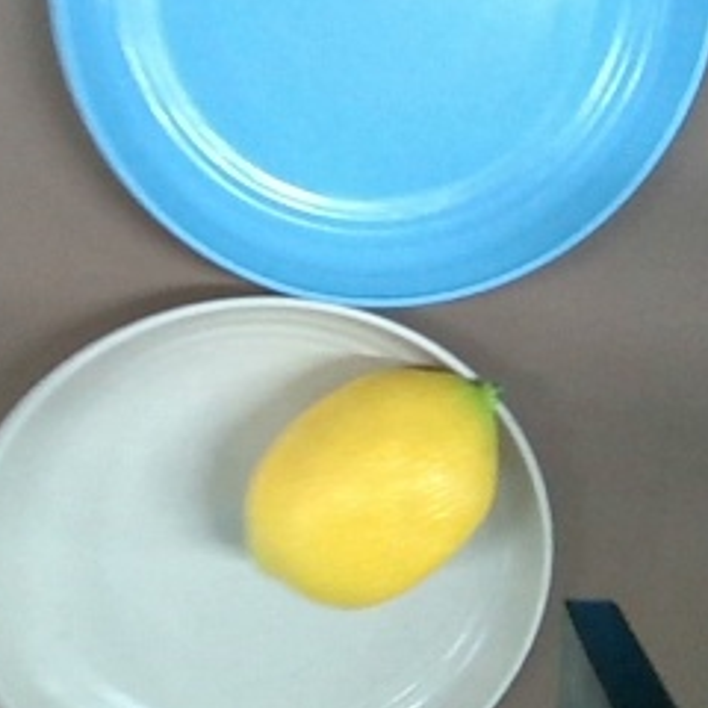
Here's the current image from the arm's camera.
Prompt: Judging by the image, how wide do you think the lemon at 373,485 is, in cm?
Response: about 8.4 centimeters

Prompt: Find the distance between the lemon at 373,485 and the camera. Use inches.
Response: about 13.0 inches

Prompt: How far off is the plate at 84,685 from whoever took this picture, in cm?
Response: about 39.0 centimeters

